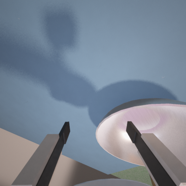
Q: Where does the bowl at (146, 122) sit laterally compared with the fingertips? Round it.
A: For the bowl at (146, 122): 11 cm right.
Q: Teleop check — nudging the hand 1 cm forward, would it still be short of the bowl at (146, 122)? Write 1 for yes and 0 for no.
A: 1
